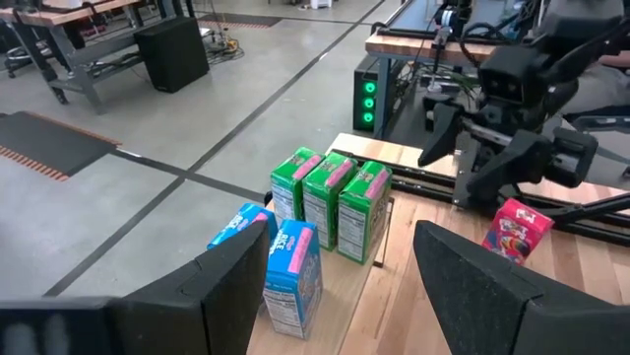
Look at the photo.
Q1. Along the tool's pointing axis, how far past the tip is the blue cereal box near (291, 292) (millimetres)?
A1. Approximately 152 millimetres

Q2. By how much, and which way, is the green cereal box near (364, 195) off to the side of the gripper (millimetres)?
A2. 44 millimetres to the right

Q3. Does the TCP fall short of the green cereal box near (364, 195) after 100 millimetres along its heading?
A3. Yep

